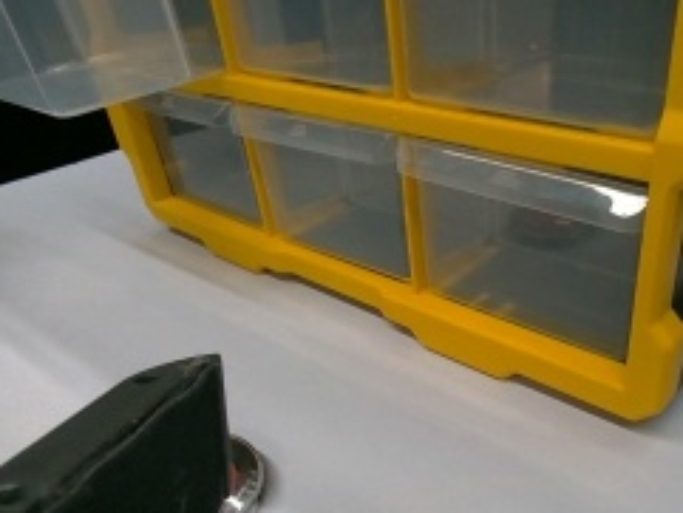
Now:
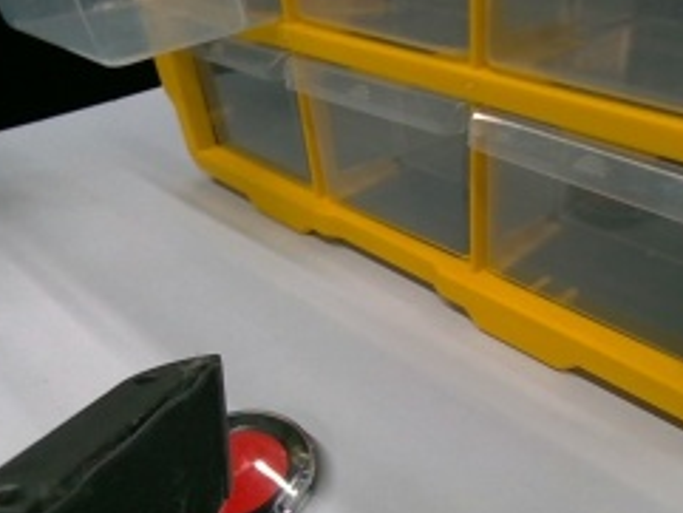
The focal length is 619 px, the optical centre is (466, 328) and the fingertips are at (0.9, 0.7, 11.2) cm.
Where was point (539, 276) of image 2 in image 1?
[478, 293]
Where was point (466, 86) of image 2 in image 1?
[392, 118]
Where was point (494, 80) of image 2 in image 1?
[416, 111]
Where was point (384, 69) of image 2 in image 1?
[319, 109]
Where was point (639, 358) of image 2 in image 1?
[571, 359]
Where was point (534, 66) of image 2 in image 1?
[451, 96]
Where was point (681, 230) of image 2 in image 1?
[604, 241]
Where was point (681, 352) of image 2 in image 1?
[608, 351]
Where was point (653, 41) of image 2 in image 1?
[561, 72]
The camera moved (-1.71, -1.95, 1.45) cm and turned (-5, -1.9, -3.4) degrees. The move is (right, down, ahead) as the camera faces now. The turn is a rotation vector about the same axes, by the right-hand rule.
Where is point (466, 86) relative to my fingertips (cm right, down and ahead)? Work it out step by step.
In image 1: (392, 118)
Lens distortion: small
Without the rotation = (392, 118) rotated by (5, 1.9, 3.4) degrees = (425, 53)
Parallax in x = 425 - 466 = -41 px
Pixels from centre = 425 - 466 = -41 px
Depth = (focal length × move right - pixels from centre × move ahead) / parallax = (619 × (-1.71) - (-41) × 1.45) / (-41) = (-1058.49 - (-59.45)) / (-41) = -999.04 / (-41) = 24.4 cm
Right of the camera = (x - centre x) × depth / focal length = (466 - 466) × 24.4 / 619 = 0.0 cm
Down from the camera = (y - centre y) × depth / focal length = (86 - 328) × 24.4 / 619 = -9.5 cm
From the fingertips = (right, down, depth) - fingertips = (0.0, -9.5, 24.4) - (0.9, 0.7, 11.2) = (-0.9, -10.2, 13.2) cm
If I closed now, would that point be between the fingertips? no
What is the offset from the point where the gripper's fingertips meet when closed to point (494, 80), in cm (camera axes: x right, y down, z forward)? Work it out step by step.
In image 1: (416, 111)
Lens distortion: small
Without the rotation = (416, 111) rotated by (5, 1.9, 3.4) degrees = (450, 47)
Parallax in x = 450 - 494 = -44 px
Pixels from centre = 450 - 466 = -16 px
Depth = (focal length × move right - pixels from centre × move ahead) / parallax = (619 × (-1.71) - (-16) × 1.45) / (-44) = (-1058.49 - (-23.2)) / (-44) = -1035.29 / (-44) = 23.5 cm
Right of the camera = (x - centre x) × depth / focal length = (494 - 466) × 23.5 / 619 = 1.1 cm
Down from the camera = (y - centre y) × depth / focal length = (80 - 328) × 23.5 / 619 = -9.4 cm
From the fingertips = (right, down, depth) - fingertips = (1.1, -9.4, 23.5) - (0.9, 0.7, 11.2) = (0.2, -10.1, 12.3) cm
If I closed now, would that point be between the fingertips? no
